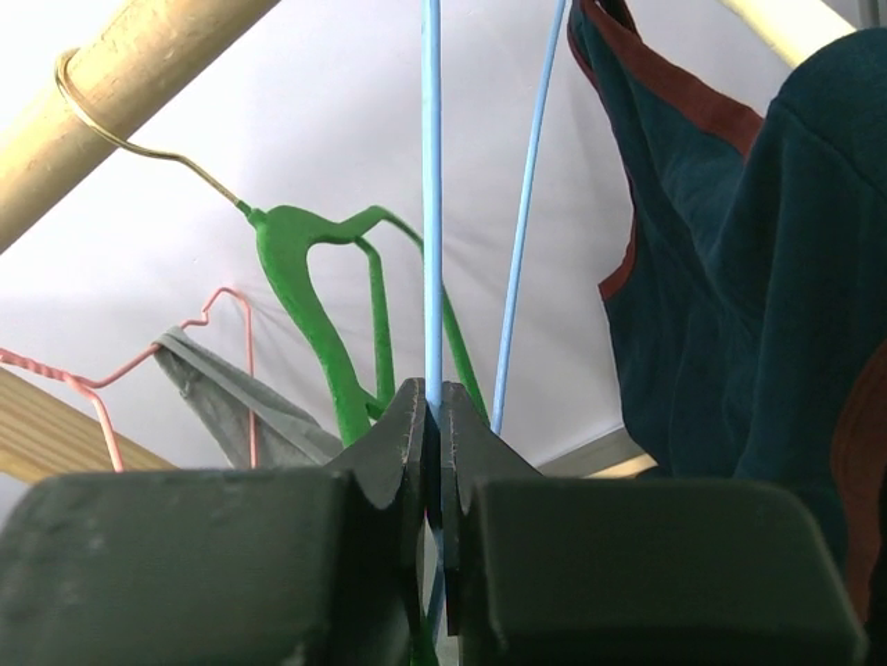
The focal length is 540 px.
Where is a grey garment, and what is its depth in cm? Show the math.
Location: (219, 391)
Endpoints: (219, 441), (258, 381)
Size in the image = sqrt((258 - 219)^2 + (441 - 381)^2) = 72 px
True size ≈ 5.3 cm
Distance = focal length * true size / size in the image = 540 * 5.3 / 72 = 39.8 cm
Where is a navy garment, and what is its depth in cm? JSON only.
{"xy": [746, 292], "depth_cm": 21.2}
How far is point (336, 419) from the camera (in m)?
0.61
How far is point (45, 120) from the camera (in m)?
0.19
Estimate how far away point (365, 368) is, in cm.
56.2
